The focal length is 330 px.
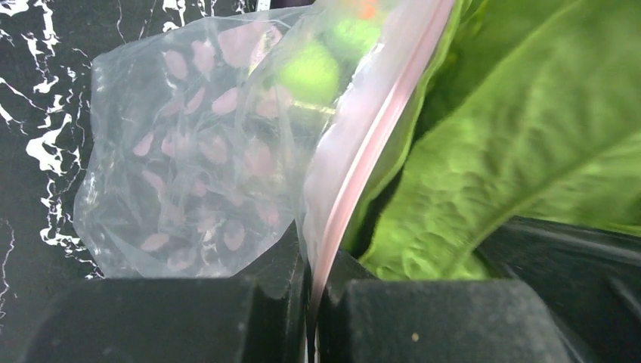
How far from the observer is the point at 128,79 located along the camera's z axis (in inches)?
12.90

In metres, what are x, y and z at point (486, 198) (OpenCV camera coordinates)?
(0.049, 0.004, 0.093)

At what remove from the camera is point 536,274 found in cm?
10.0

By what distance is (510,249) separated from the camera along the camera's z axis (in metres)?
0.100

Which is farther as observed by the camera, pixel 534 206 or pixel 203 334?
pixel 534 206

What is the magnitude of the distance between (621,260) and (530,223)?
0.90 inches

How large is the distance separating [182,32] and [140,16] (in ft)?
0.149

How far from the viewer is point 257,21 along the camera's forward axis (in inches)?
13.32

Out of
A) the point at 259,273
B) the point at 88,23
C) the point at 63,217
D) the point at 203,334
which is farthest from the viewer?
the point at 88,23

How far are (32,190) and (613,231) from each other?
394mm

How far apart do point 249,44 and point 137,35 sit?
0.117 m

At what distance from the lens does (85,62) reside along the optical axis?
0.315 metres

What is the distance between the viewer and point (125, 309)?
0.032 meters

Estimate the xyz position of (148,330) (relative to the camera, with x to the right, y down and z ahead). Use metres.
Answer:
(-0.016, 0.014, 0.030)

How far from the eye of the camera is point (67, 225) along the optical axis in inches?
11.74

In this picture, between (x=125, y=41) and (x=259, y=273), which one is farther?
(x=125, y=41)

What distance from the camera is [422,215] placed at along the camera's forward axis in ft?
0.319

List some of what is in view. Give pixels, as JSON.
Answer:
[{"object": "crinkly clear bag", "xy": [189, 151]}]
